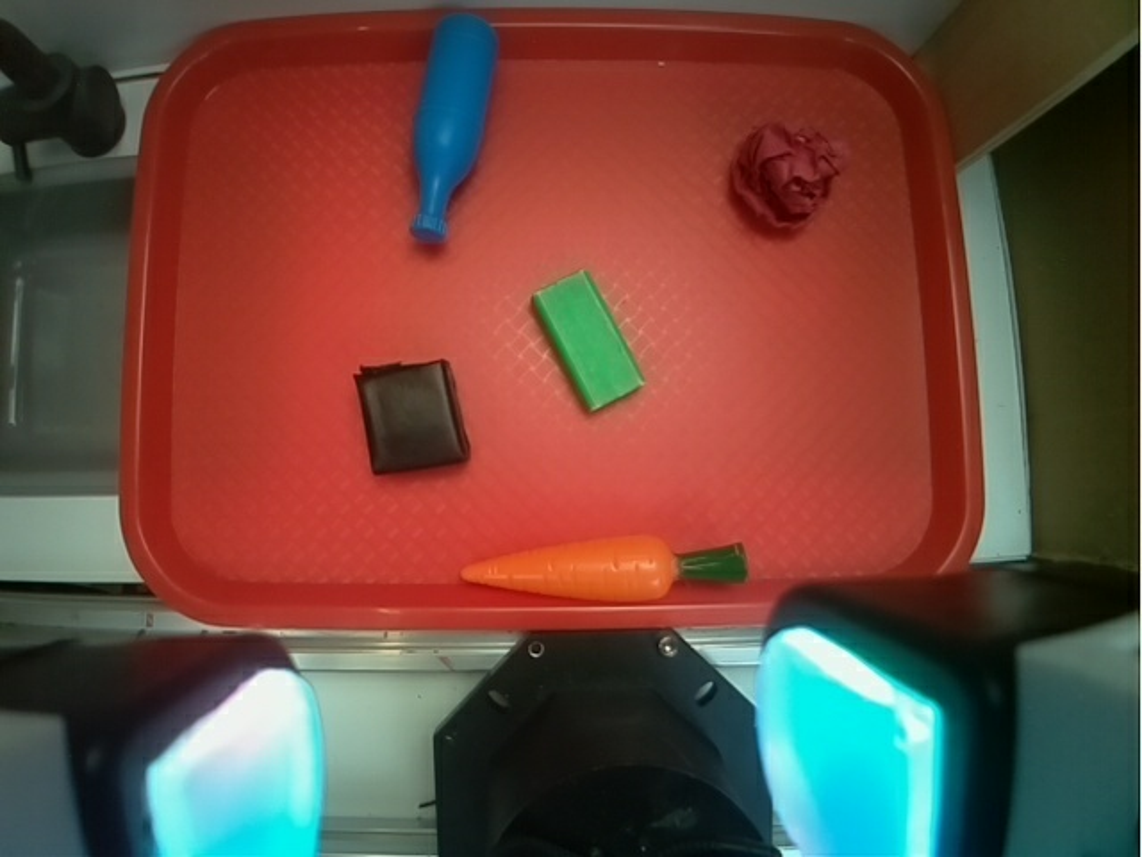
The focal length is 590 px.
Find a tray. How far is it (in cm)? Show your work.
Location: (270, 270)
Edges: (129, 320), (969, 320)
Apparent span = 969 - 129 = 840 px
Physical span ≈ 39.9 cm
Depth = focal length × physical span / apparent span = 590 × 39.9 / 840 = 28.0 cm
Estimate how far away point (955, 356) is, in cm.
27.4
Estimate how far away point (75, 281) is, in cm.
28.7
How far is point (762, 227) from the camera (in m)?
0.29
